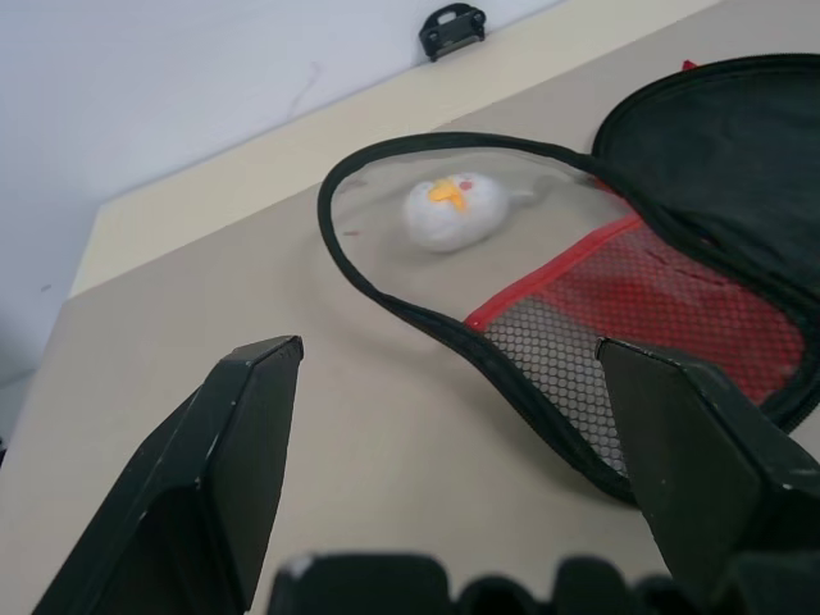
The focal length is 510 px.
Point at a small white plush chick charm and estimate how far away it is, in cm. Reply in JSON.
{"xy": [451, 212], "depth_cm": 29.6}
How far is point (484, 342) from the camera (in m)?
0.207
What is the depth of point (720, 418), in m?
0.066
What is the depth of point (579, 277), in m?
0.252
